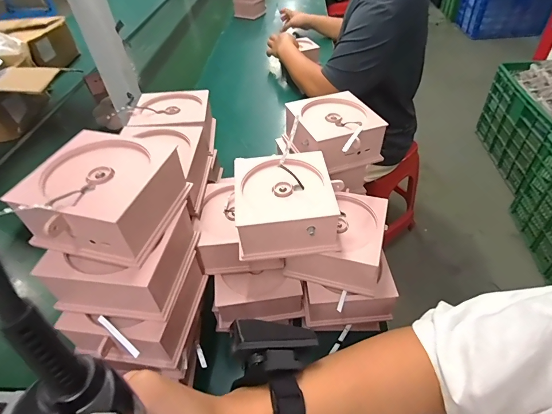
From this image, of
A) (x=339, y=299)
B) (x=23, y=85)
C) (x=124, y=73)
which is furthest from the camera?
(x=23, y=85)

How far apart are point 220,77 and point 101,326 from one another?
1358 mm

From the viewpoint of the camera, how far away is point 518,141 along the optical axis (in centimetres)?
145.6

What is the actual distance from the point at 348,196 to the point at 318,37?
3.276ft

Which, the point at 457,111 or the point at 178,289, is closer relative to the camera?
the point at 178,289

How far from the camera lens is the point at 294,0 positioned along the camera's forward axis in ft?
5.36

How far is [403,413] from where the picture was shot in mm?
317

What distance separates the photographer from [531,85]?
1.44m

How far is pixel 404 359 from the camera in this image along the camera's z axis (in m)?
0.34

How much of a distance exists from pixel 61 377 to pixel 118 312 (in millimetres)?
225

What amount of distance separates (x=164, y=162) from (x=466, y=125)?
2.13 m

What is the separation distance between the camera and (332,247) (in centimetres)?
36.1

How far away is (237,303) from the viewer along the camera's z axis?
39.4cm

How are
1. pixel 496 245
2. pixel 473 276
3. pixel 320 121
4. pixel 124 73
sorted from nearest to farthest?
1. pixel 320 121
2. pixel 124 73
3. pixel 473 276
4. pixel 496 245

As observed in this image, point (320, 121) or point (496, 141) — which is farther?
point (496, 141)

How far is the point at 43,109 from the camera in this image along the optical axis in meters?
0.95

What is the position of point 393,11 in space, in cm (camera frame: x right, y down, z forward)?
(25.7, -42.6, 72.7)

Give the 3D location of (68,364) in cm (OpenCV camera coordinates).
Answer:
(-6.9, 5.2, 11.3)

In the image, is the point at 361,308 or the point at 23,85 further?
the point at 23,85

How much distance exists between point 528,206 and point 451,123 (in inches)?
32.03

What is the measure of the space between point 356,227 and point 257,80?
1302mm

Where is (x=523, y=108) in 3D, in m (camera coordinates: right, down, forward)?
(1.049, -0.419, 1.397)

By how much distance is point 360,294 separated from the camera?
38.5 cm
